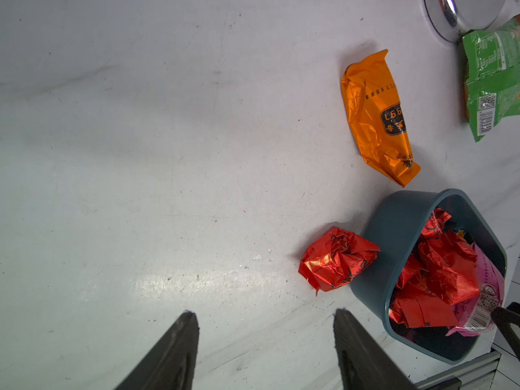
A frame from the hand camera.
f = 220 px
- Sweeping a ruler's edge top-to-bottom across the picture, which object does it meet first, the orange sachet at column 369, row 88 or the pink sachet at column 473, row 312?
= the orange sachet
- Coming at the pink sachet at column 473, row 312 from the side opposite the gripper: is that from the left or right in the image?
= right
- As the wrist camera sees it, which direction, left or right, brings the gripper toward contact with the orange sachet at column 369, row 88?
= right
- To open up the sideways distance to the red sachet at column 341, row 253, should the arm shift left or right as seen by the wrist camera?
= left
- Viewing this image upside down (turned, not mirrored), which side of the pink sachet at column 473, row 312 is the red sachet at column 341, row 253 on, left or right?
= right
- Would a block dropped immediately to the image-left of the green snack packet at column 501, row 72 crowd the space between the green snack packet at column 501, row 72 and the orange sachet at column 369, row 88?
= yes
